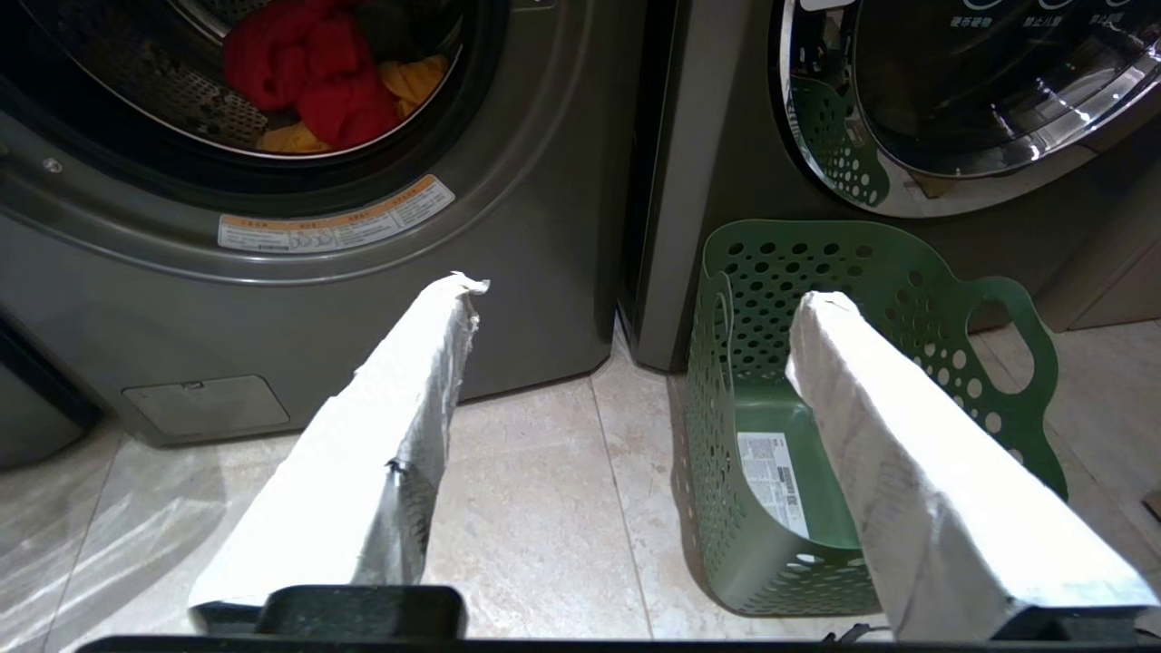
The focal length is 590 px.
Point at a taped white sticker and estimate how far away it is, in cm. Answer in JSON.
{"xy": [340, 232], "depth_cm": 61.7}
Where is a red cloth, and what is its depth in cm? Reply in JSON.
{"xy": [300, 64], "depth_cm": 66.5}
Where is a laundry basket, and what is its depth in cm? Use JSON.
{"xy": [784, 563], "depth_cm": 51.0}
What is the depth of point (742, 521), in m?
0.521
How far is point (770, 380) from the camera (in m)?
0.859
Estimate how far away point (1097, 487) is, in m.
0.790
